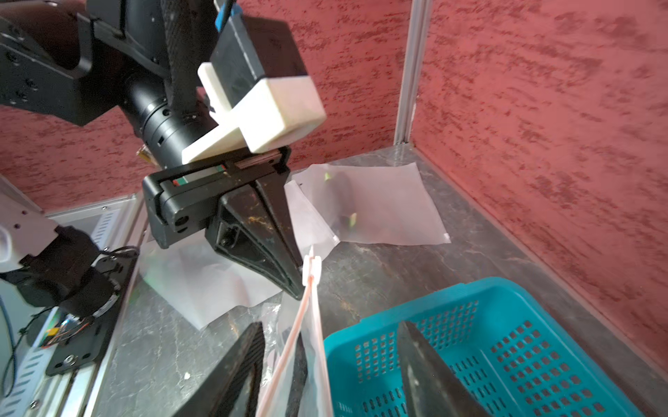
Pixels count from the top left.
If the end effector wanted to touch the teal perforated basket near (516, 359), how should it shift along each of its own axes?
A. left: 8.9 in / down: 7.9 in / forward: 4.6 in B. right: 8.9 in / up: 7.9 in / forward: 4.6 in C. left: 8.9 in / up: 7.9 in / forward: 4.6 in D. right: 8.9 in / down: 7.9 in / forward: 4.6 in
D.

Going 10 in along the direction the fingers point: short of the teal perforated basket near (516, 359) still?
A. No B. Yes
A.

